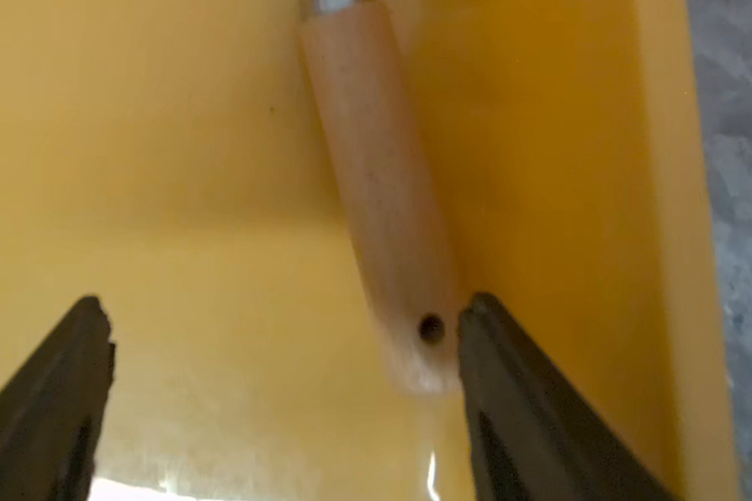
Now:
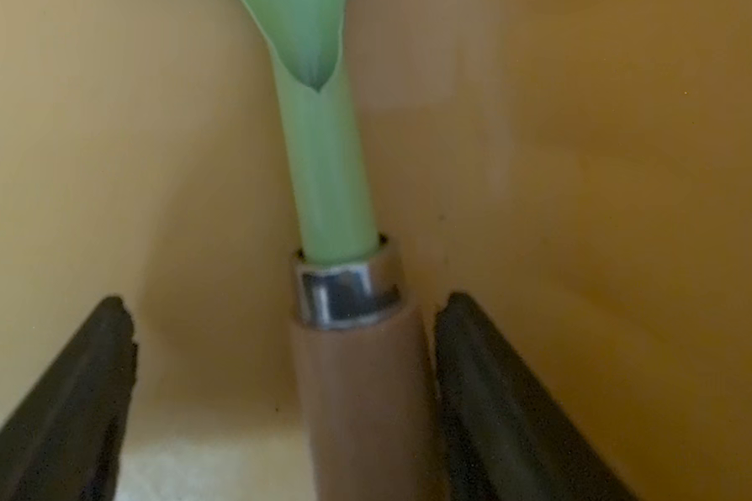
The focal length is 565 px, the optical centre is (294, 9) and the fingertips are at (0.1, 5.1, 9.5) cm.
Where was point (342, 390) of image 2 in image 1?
[335, 46]
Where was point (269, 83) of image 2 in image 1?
out of view
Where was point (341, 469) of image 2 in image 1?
[337, 96]
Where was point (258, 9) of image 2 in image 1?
out of view
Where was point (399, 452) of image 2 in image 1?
[375, 83]
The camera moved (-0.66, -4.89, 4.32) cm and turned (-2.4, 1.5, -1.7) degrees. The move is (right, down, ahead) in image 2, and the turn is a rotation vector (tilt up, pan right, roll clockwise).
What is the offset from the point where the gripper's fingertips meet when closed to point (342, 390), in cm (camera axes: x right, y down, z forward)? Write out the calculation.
Match in image 1: (335, 46)
Lens distortion: small
Corrected for the turn = (335, 46) rotated by (2.4, -1.5, 1.7) degrees = (319, 23)
Parallax in y = 23 - 390 = -367 px
Pixels from centre = 23 - 9 = 14 px
Depth = (focal length * move down - pixels from centre * move ahead) / parallax = (565 * (-4.89) - 14 * 4.32) / (-367) = (-2762.85 - 60.48) / (-367) = -2823.33 / (-367) = 7.7 cm
Right of the camera ~ 0.7 cm
Down from the camera ~ 4.8 cm
From the fingertips = (right, down, depth) - fingertips = (0.7, 4.8, 7.7) - (0.1, 5.1, 9.5) = (0.6, -0.3, -1.8) cm
Between the fingers? maybe
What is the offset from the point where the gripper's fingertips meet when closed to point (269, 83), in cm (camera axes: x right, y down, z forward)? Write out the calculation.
Match in image 1: out of view, so can't triangulate
Estimated depth ~ 11.2 cm
Right of the camera = (x - centre x) * depth / focal length = (269 - 294) * 11.2 / 565 = -0.5 cm
Down from the camera = (y - centre y) * depth / focal length = (83 - 9) * 11.2 / 565 = 1.5 cm
From the fingertips = (right, down, depth) - fingertips = (-0.5, 1.5, 11.2) - (0.1, 5.1, 9.5) = (-0.6, -3.6, 1.7) cm
Between the fingers? no
